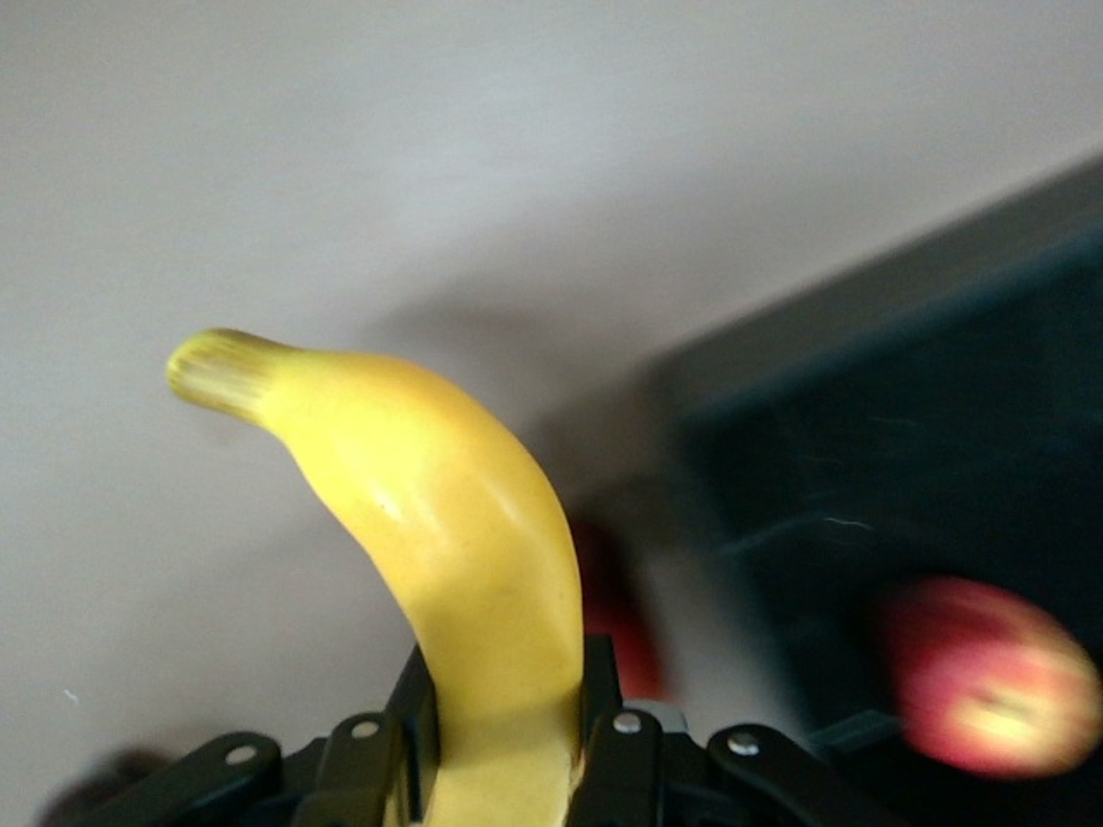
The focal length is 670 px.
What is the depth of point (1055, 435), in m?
0.29
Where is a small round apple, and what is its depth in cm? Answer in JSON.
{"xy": [997, 690], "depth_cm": 25.1}
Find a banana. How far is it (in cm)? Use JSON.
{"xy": [445, 500], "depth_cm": 11.7}
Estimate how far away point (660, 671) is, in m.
0.28
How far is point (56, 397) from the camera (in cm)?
26.8
